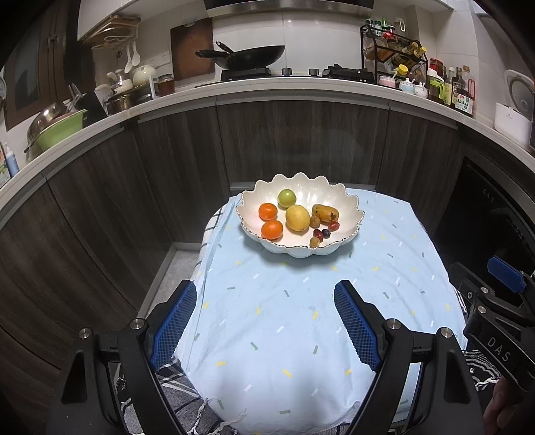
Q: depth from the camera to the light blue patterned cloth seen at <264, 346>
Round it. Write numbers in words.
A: eleven inches
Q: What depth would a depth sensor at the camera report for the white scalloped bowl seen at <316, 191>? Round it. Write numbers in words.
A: twenty-one inches
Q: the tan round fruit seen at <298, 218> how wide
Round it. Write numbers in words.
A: two inches
